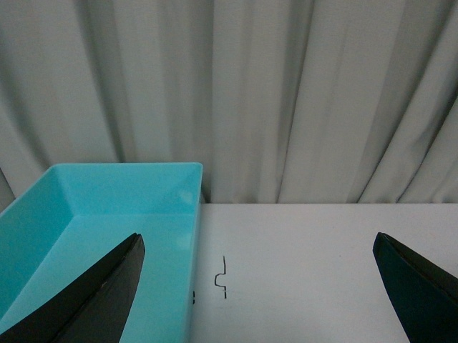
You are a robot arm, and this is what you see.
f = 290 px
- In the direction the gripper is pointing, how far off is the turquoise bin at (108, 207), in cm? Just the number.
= 32.1
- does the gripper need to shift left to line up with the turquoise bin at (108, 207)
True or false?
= True
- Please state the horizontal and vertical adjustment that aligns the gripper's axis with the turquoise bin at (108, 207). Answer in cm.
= left by 21.6; down by 22.4
